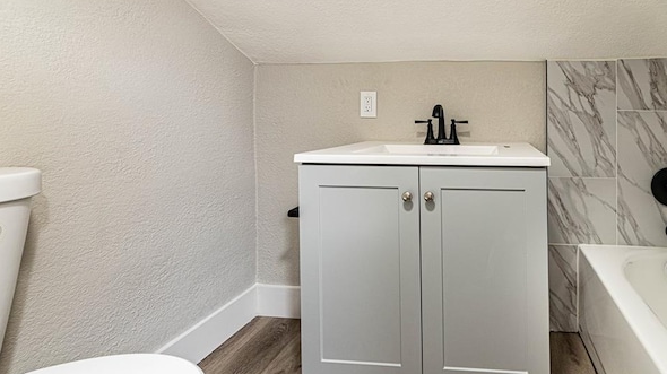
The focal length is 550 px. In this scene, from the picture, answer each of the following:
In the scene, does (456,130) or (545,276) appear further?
(456,130)

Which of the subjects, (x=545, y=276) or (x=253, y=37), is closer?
(x=545, y=276)

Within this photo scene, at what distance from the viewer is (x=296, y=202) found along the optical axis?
2467 millimetres

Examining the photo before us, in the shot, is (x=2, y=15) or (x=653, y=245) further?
(x=653, y=245)

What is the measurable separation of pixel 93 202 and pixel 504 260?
1.17 m

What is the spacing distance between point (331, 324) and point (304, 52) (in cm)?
115

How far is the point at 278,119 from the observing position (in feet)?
8.01

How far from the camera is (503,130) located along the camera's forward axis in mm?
2271

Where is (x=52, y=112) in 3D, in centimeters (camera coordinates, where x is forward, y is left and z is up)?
(134, 69, 18)

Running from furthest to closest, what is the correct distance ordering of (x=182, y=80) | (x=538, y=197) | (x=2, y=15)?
(x=182, y=80)
(x=538, y=197)
(x=2, y=15)

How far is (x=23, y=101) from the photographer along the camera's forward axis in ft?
4.13

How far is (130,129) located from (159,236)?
0.37 metres

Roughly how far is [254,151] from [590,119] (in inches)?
55.0

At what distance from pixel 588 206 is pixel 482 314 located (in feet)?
2.82

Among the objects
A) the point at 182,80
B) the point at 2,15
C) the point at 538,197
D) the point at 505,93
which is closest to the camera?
the point at 2,15

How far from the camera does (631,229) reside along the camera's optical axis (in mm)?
2176

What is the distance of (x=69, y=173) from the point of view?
140 cm

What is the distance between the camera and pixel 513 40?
6.81 feet

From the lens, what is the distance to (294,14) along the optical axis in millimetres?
2004

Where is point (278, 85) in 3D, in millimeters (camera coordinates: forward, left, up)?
(2424, 242, 449)

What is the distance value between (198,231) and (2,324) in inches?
36.4

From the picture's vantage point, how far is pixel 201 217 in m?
2.03

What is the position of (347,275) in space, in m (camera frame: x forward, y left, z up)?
(1.71, -0.04, -0.27)
